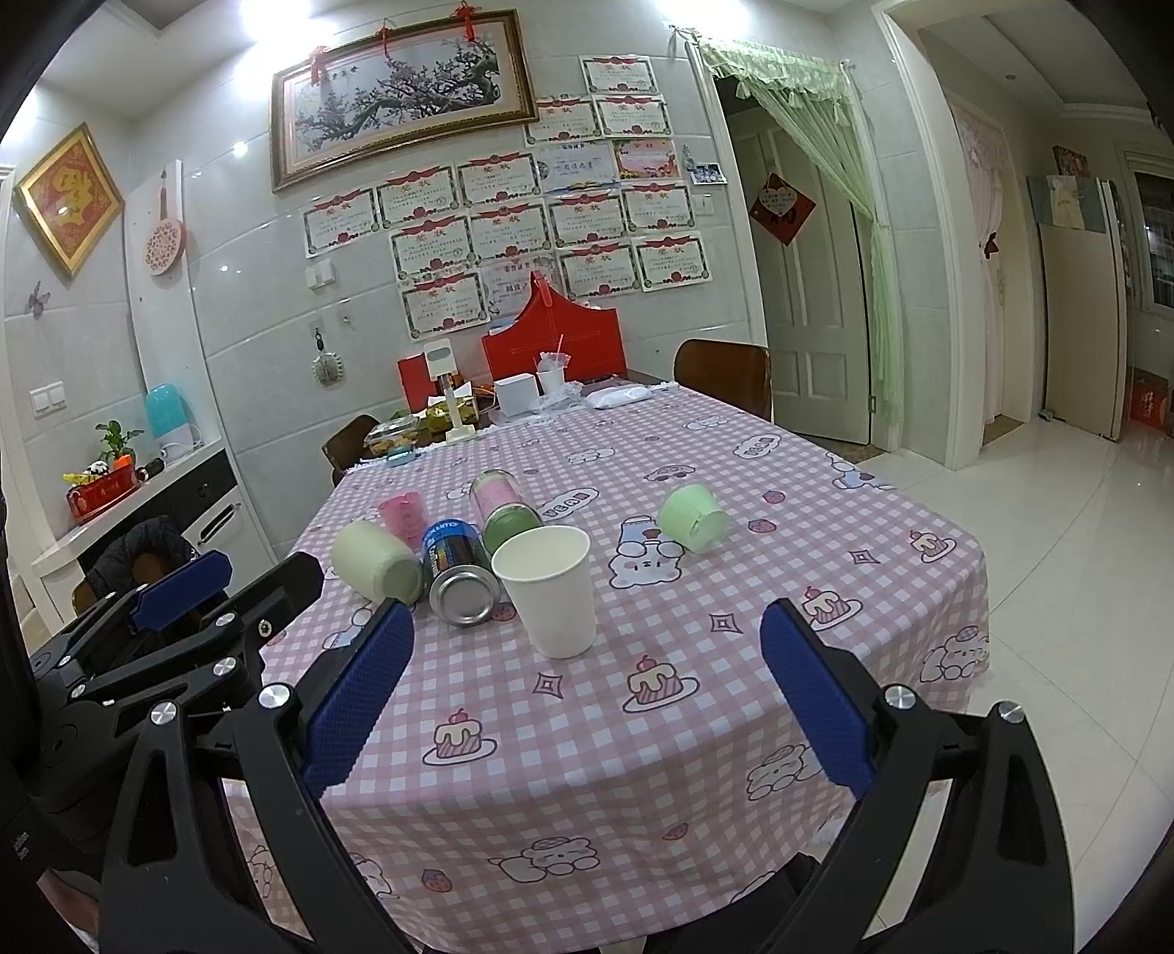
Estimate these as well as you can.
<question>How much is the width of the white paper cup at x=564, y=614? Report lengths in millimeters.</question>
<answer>61</answer>
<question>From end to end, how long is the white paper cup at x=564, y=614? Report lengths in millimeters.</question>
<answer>104</answer>
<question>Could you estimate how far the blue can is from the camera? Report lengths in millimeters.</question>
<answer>372</answer>
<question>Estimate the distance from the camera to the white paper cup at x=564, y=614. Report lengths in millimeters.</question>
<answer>316</answer>
